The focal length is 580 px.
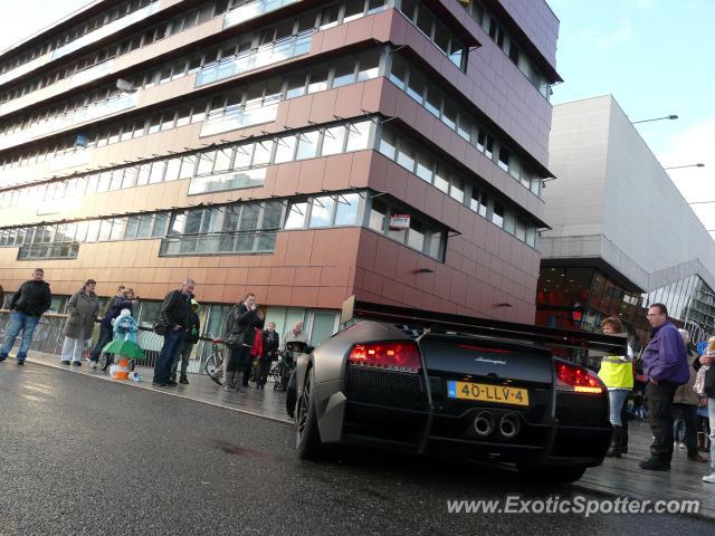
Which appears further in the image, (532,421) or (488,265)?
(488,265)

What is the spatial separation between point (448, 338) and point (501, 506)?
3.25ft

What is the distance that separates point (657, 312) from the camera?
20.5ft

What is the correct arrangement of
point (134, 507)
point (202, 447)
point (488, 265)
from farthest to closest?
point (488, 265) > point (202, 447) > point (134, 507)

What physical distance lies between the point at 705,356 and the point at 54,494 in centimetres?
554

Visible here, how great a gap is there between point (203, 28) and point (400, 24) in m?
11.1

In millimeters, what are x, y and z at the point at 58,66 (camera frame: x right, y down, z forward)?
(-19600, -13225, 38188)

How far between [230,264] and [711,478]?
1963 cm

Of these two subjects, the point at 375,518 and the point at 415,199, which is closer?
the point at 375,518

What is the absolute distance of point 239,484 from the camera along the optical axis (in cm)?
318

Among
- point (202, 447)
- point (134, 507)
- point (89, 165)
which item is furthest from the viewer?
point (89, 165)

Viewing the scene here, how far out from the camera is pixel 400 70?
21.6 m

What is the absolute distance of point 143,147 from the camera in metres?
29.0

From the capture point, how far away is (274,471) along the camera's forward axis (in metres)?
3.58

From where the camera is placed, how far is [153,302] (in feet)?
85.8

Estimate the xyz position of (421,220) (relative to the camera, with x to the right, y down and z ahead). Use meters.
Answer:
(2.45, -1.81, 22.19)

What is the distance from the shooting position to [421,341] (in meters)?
3.58

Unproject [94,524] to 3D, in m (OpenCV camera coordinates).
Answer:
(-1.03, 1.01, 2.29)

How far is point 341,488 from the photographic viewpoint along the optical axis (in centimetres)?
328

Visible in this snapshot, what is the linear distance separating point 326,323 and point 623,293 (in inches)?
1023

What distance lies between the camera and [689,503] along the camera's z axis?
3855 millimetres

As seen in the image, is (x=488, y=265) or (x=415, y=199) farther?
(x=488, y=265)

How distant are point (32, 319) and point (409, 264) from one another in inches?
509
